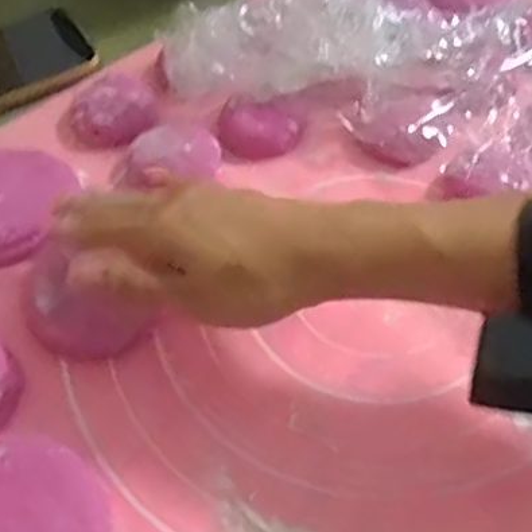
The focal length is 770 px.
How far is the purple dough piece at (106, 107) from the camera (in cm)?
48.7
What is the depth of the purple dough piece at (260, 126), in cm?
47.5
